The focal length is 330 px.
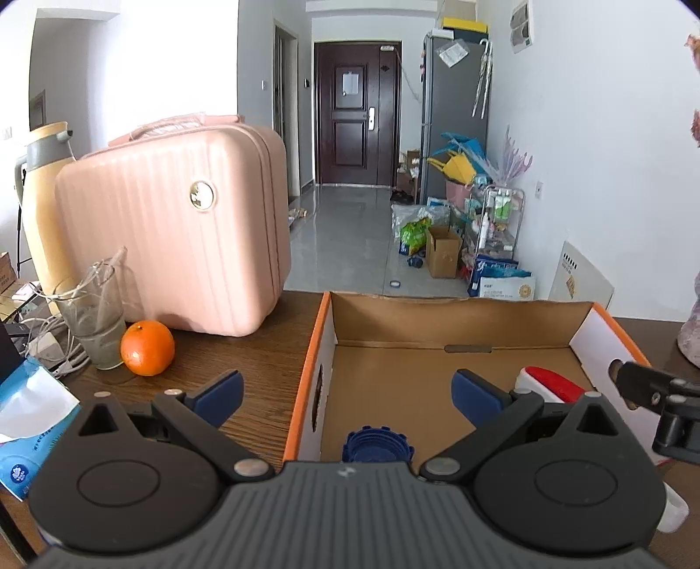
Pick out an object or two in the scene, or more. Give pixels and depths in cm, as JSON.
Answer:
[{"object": "table", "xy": [245, 363], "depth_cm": 33.6}, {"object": "orange", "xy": [147, 347], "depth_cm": 28.8}, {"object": "blue cap", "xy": [377, 444], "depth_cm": 23.7}, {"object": "cardboard box", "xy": [455, 306], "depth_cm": 32.9}]

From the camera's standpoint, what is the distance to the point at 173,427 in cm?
7.2

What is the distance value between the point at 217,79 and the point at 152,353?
252.7 centimetres

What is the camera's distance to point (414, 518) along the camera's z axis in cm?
4.4

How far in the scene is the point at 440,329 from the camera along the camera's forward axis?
0.345 metres

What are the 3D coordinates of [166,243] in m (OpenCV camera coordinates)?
(-0.188, -0.050, 0.298)

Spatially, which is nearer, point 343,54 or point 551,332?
point 551,332

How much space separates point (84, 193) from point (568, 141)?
1.607 m

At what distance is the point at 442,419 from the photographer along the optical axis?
0.899 ft

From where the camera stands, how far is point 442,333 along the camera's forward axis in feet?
1.140

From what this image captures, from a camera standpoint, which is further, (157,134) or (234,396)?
(157,134)

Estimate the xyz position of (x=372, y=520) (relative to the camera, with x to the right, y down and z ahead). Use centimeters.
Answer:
(0.4, 3.8, 4.4)

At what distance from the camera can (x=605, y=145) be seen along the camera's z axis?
815 millimetres

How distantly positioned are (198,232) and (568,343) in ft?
1.465

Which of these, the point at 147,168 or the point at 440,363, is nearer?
the point at 147,168

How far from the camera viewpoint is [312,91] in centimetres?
381.6

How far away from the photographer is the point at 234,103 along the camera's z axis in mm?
2082

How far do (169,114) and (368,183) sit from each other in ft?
9.418
